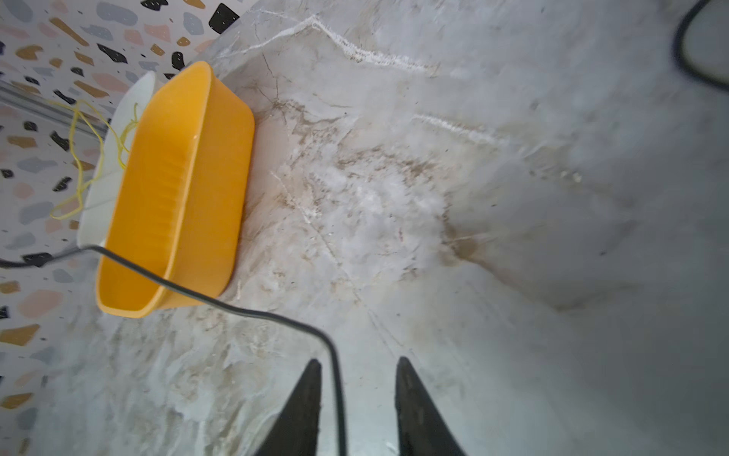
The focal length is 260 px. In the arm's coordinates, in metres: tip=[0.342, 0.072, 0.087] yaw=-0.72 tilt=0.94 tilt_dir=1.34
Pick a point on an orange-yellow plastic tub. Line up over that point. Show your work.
Orange-yellow plastic tub: pixel (203, 144)
Spot straight below the gripper: (421, 350)
Gap right in the picture ~ -0.168 m
Gap up in the picture ~ 0.158 m
Picture right, in the arm's axes = (cos(yaw), sin(yaw)) = (cos(-0.72), sin(-0.72)) = (0.752, -0.659)
Picture up, in the arm's axes = (-sin(yaw), cos(yaw)) = (0.659, 0.752)
Move = gap right * picture right + gap up * picture up = -0.168 * (0.752, -0.659) + 0.158 * (0.659, 0.752) = (-0.022, 0.230) m
Target = tip + move = (0.342, 0.072) + (-0.022, 0.230) = (0.320, 0.302) m
Distance to move = sqrt((-0.022)**2 + 0.230**2) = 0.231 m
Already lined up (within 0.02 m)? 0.231 >= 0.02, so no
